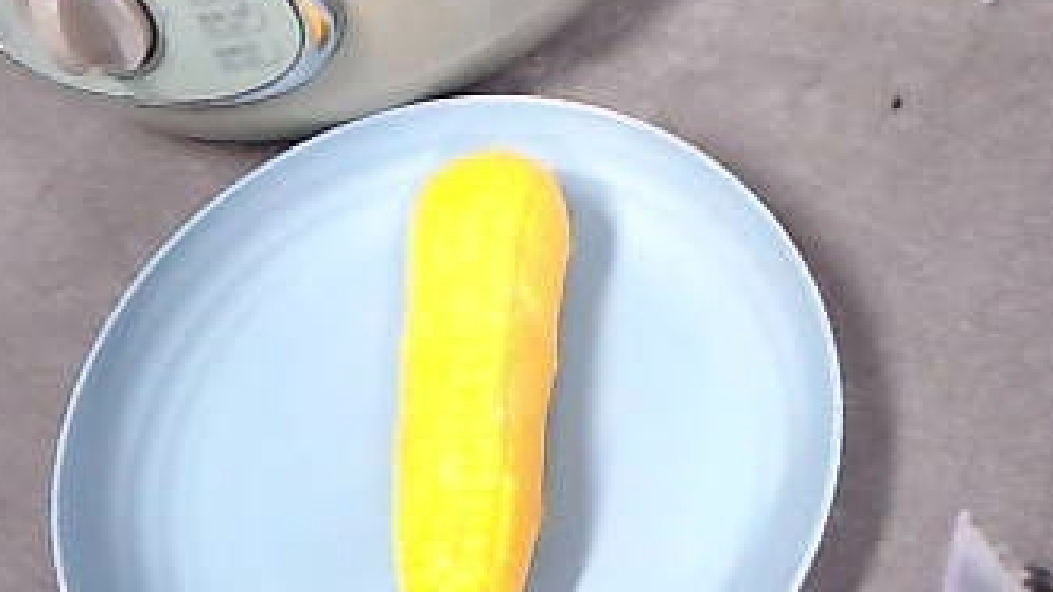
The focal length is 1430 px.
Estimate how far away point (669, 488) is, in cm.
35.4
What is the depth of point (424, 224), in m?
0.377
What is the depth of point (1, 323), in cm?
44.4
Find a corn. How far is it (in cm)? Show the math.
Location: (491, 233)
Opposite edges: (403, 394), (548, 409)
Span in the image = sqrt((548 - 403)^2 + (409 - 394)^2) = 146 px
True span: about 3.6 cm
Distance from the camera = focal length * true span / span in the image = 1430 * 3.6 / 146 = 35.3 cm
